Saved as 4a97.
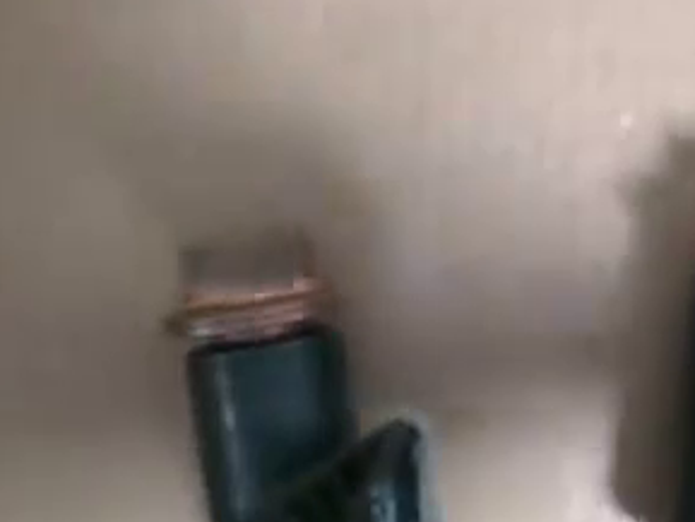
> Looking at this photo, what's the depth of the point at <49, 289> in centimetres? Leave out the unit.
14.1
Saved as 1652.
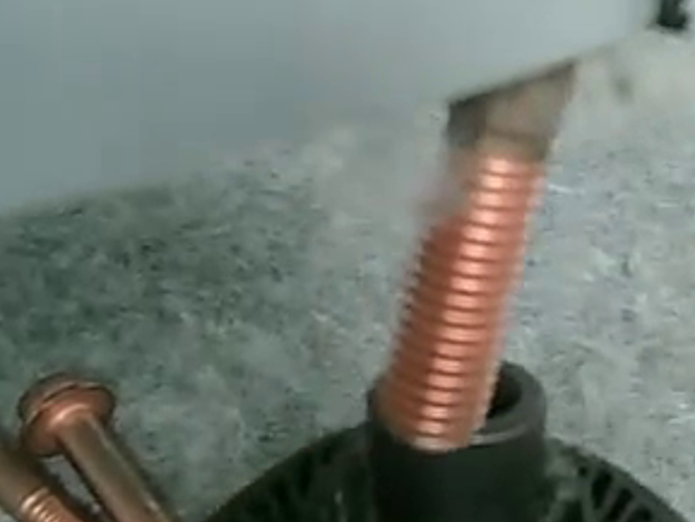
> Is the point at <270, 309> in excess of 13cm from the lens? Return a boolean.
True
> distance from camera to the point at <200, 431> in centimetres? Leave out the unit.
24.4
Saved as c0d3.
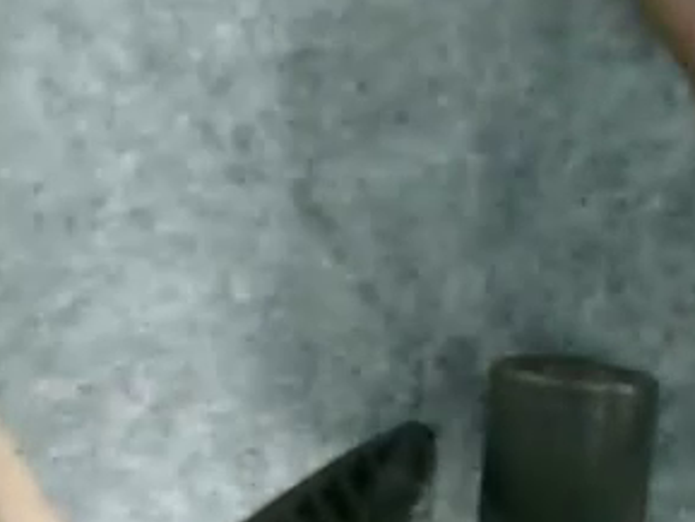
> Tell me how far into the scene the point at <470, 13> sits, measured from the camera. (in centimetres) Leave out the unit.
11.8
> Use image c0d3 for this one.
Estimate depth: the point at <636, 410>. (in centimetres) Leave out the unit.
10.8
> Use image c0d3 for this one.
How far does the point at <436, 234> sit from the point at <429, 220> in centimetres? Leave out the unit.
0.2
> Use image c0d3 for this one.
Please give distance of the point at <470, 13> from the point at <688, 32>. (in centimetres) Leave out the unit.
2.4
